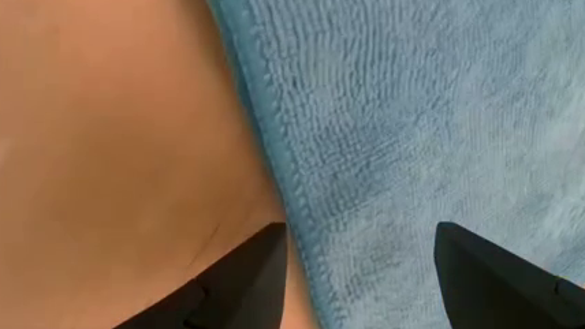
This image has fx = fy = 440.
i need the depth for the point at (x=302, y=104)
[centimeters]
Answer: approx. 10.9cm
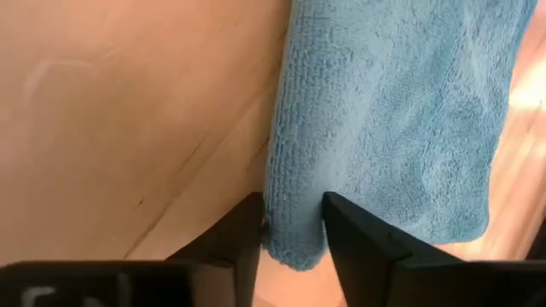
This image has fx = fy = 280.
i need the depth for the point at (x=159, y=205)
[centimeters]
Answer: approx. 9.3cm
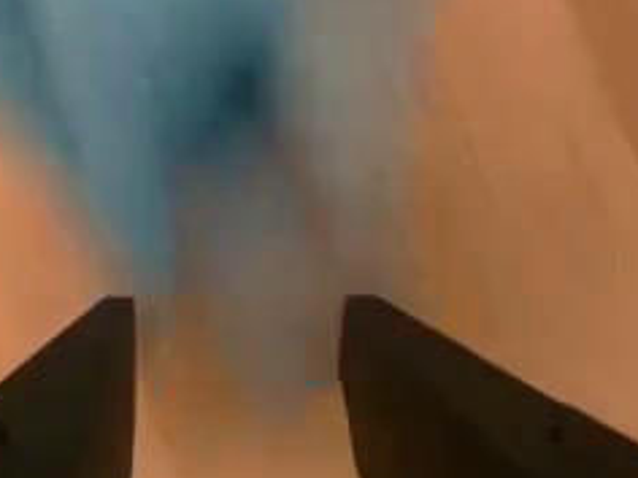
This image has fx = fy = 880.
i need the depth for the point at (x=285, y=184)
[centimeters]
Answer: approx. 11.0cm
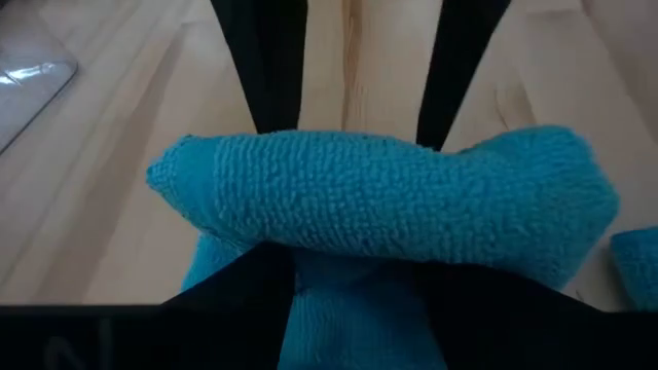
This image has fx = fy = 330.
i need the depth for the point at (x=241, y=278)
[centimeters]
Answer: approx. 6.9cm
